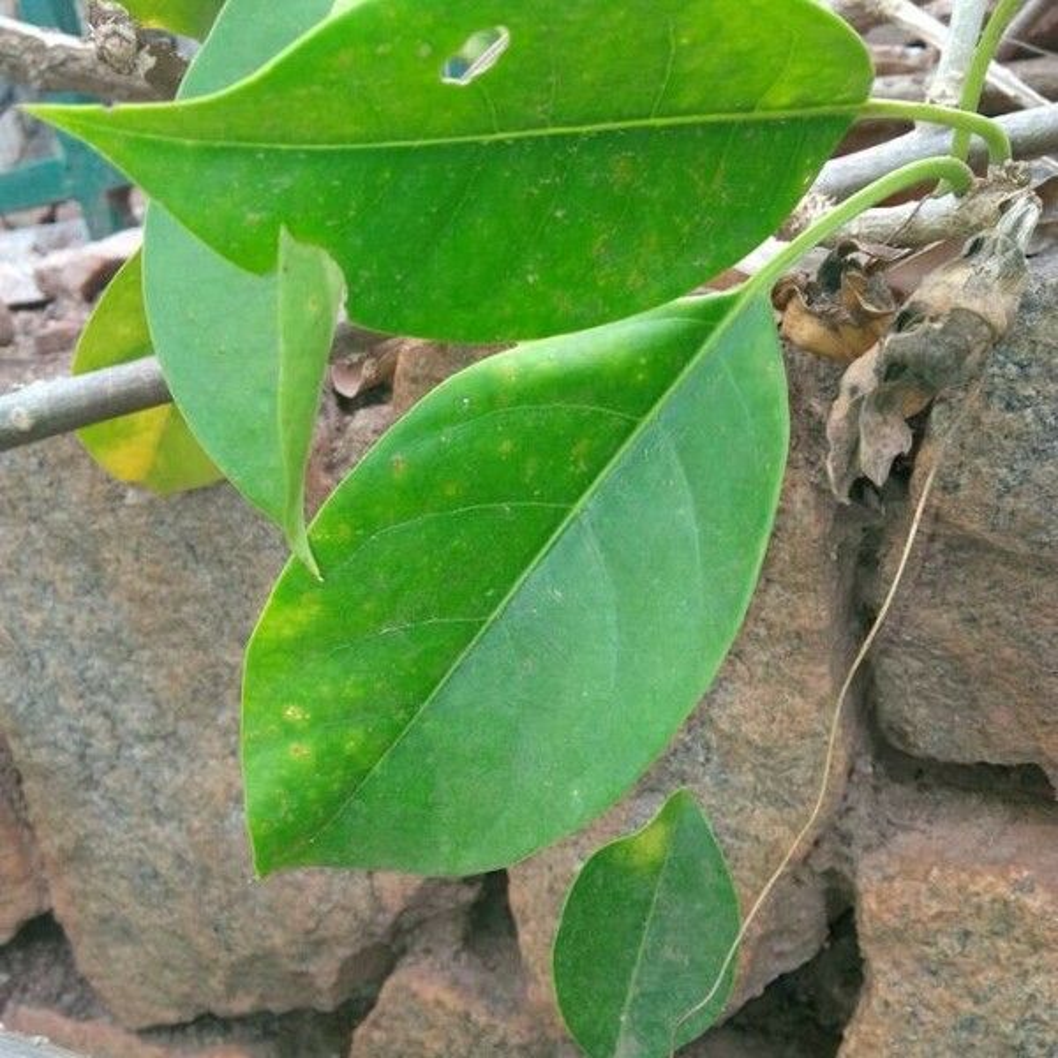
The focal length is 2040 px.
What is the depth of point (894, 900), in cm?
38.9
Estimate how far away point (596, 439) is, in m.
0.30
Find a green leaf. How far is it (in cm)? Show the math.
Location: (519, 598)
Endpoints: (270, 868), (767, 307)
Apparent size = √((767 - 270)² + (868 - 307)²) = 749 px
True size ≈ 10.7 cm
Depth = focal length × true size / apparent size = 2040 × 10.7 / 749 = 29.1 cm
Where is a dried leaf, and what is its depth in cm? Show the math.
Location: (930, 350)
Endpoints: (831, 484), (1039, 205)
Apparent size = √((1039 - 831)² + (484 - 205)²) = 348 px
True size ≈ 5.2 cm
Depth = focal length × true size / apparent size = 2040 × 5.2 / 348 = 30.5 cm
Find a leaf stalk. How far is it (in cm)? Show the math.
Location: (863, 205)
Endpoints: (746, 283), (956, 159)
Apparent size = √((956 - 746)² + (283 - 159)²) = 244 px
True size ≈ 3.6 cm
Depth = focal length × true size / apparent size = 2040 × 3.6 / 244 = 30.1 cm
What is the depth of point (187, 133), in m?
0.23
